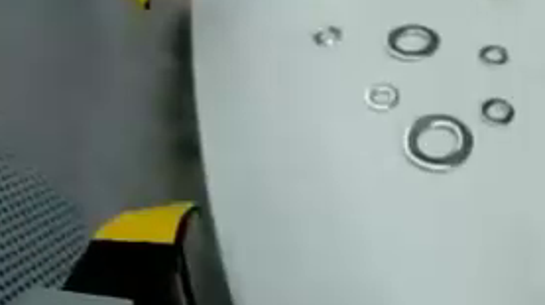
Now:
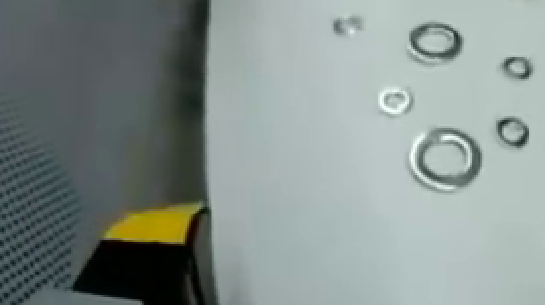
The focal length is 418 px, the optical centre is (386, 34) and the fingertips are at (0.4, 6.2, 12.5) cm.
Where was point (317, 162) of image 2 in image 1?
[313, 160]
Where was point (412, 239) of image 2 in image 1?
[414, 219]
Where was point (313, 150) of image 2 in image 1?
[308, 150]
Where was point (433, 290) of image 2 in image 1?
[442, 265]
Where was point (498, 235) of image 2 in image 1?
[498, 206]
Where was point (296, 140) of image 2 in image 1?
[289, 143]
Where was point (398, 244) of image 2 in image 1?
[401, 226]
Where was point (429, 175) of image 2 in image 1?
[423, 158]
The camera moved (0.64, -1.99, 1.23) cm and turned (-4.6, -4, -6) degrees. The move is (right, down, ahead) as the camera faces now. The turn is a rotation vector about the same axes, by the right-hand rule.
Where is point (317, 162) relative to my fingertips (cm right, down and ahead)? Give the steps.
In image 1: (313, 160)
Lens distortion: small
With the camera's turn undone = (313, 160) rotated by (4.6, 4, 6) degrees = (333, 117)
Disparity in y = 117 - 162 = -45 px
Pixels from centre = 117 - 34 = 83 px
Depth = (focal length * move down - pixels from centre * move ahead) / disparity = (418 * (-1.99) - 83 * 1.23) / (-45) = (-831.82 - 102.09) / (-45) = -933.91 / (-45) = 20.8 cm
Right of the camera ~ -3.6 cm
Down from the camera ~ 6.6 cm
Offset = (right, down, depth) - fingertips = (-3.6, 6.6, 20.8) - (0.4, 6.2, 12.5) = (-4.0, 0.4, 8.3) cm
If I closed now, would that point be between the fingertips? no
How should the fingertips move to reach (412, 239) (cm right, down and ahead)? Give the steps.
In image 1: (414, 219)
Lens distortion: too large to triangulate
Estimated depth ~ 17.1 cm
Right of the camera ~ 1.2 cm
Down from the camera ~ 9.1 cm
Offset = (right, down, depth) - fingertips = (1.2, 9.1, 17.1) - (0.4, 6.2, 12.5) = (0.8, 2.9, 4.6) cm
If I closed now, would that point be between the fingertips? no
